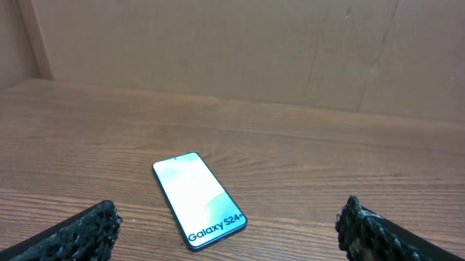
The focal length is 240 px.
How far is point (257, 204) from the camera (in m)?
0.317
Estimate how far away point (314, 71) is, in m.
0.583
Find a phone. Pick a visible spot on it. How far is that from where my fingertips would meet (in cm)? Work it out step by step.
Where the fingertips would meet: at (230, 214), depth ≈ 9.5 cm
Phone: at (208, 214), depth ≈ 28.5 cm
Forward = object depth - fingertip depth = 28.5 - 9.5 = 19.0 cm
Right of the fingertips ≈ -2.9 cm
Down from the fingertips ≈ 6.8 cm
Straight-line distance = √(forward² + right² + down²) = √(19.0² + (-2.9)² + 6.8²) = 20.4 cm
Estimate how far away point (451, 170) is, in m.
0.424
